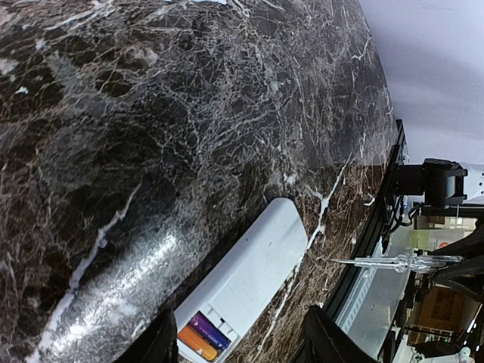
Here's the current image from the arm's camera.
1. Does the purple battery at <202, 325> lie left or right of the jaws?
left
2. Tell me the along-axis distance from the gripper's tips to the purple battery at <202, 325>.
30 millimetres
